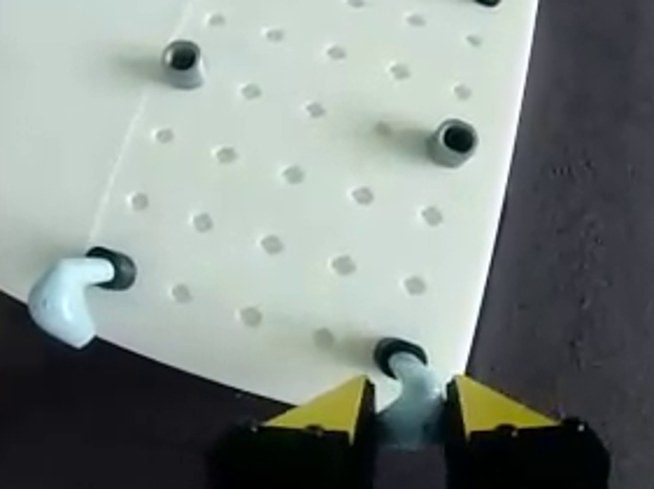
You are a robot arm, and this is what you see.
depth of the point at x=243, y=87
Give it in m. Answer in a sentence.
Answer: The camera is separated from the point at x=243, y=87 by 0.139 meters.
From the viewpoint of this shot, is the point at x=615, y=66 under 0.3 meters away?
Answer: yes
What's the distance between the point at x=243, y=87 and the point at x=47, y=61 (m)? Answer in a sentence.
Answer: The direct distance between the point at x=243, y=87 and the point at x=47, y=61 works out to 0.072 meters.
